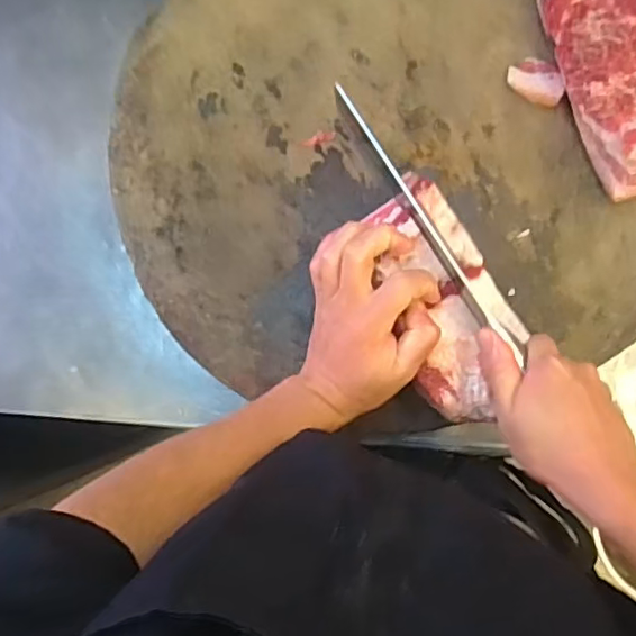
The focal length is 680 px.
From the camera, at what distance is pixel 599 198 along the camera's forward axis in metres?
0.512

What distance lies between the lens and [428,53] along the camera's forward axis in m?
0.535

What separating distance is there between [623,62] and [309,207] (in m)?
0.249

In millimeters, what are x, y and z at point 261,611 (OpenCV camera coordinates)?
(-21, 113, 255)

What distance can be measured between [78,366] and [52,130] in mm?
213

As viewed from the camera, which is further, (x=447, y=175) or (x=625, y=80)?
(x=447, y=175)

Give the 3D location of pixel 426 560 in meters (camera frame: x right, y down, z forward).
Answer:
(0.057, 0.125, 0.336)

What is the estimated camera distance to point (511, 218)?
0.524 metres

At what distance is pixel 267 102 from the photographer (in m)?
0.549

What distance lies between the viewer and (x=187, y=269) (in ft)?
1.822

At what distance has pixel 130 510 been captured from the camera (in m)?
0.372

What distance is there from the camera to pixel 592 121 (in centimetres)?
48.1

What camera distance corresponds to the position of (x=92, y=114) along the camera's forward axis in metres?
0.651

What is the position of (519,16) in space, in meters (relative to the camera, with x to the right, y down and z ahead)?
(0.157, -0.228, 0.522)

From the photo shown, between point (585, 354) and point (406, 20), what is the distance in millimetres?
294

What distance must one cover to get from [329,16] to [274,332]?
248mm

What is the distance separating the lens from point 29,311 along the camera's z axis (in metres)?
0.647

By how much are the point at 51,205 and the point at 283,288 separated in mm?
250

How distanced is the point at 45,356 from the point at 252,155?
27.0 cm
